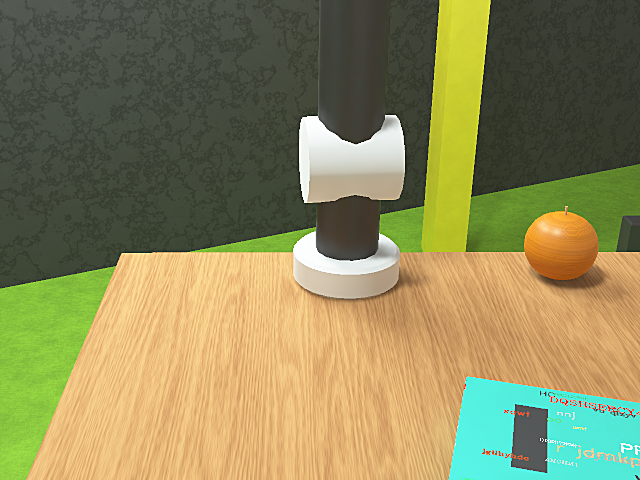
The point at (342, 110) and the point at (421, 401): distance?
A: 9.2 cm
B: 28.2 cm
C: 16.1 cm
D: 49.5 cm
B
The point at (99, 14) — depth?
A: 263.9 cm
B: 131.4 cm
A
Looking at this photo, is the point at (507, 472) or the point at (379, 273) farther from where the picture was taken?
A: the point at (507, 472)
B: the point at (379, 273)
B
